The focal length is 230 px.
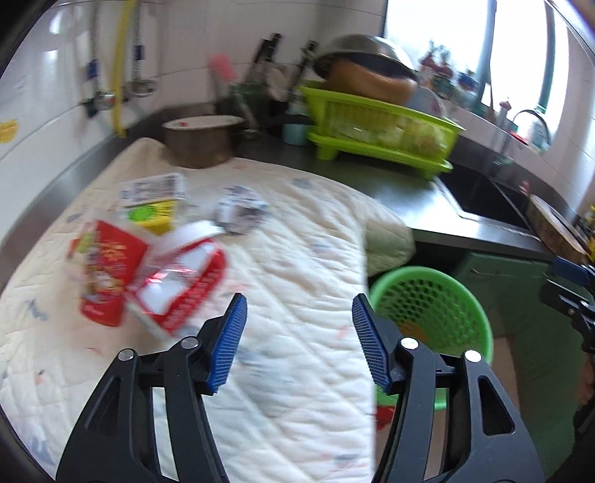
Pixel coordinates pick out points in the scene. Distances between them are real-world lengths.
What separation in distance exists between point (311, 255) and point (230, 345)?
0.220m

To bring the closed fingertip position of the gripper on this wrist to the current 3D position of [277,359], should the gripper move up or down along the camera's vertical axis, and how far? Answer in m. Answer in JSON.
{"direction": "down", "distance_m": 0.080}

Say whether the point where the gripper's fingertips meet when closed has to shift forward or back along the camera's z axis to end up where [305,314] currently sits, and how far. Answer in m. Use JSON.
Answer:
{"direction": "forward", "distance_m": 0.107}

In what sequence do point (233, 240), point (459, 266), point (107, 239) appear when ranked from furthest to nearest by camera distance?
point (459, 266)
point (233, 240)
point (107, 239)

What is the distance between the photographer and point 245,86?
20.17 inches

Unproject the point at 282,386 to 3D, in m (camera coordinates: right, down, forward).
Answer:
(-0.016, 0.134, 0.179)

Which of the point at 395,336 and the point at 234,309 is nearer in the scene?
the point at 395,336

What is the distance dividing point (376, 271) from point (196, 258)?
0.394 m

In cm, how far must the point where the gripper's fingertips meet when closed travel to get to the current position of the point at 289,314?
11.5

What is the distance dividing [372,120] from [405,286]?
1.198 ft

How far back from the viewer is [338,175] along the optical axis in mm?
486

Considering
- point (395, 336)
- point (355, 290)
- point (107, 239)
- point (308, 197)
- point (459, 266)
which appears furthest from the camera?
point (459, 266)

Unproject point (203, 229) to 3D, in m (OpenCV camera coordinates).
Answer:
(-0.103, -0.012, 0.230)

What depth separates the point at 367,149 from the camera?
1.626 ft

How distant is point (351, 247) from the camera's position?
0.319 metres

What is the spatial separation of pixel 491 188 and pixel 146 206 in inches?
42.92

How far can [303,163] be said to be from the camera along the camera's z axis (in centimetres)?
51.3

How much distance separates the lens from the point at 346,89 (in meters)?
0.429

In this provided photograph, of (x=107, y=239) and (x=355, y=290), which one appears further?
(x=355, y=290)

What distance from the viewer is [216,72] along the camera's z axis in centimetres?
46.1

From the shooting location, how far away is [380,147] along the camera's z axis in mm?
495

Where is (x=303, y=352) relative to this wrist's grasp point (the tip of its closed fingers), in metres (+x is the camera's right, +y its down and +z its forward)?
(0.004, 0.075, 0.076)

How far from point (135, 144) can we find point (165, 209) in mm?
319

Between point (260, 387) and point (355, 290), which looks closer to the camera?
point (260, 387)

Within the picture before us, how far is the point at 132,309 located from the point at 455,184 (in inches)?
41.69

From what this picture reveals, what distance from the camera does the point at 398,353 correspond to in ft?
0.230

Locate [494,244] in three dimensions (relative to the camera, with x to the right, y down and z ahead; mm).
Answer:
(458, 10, 394)
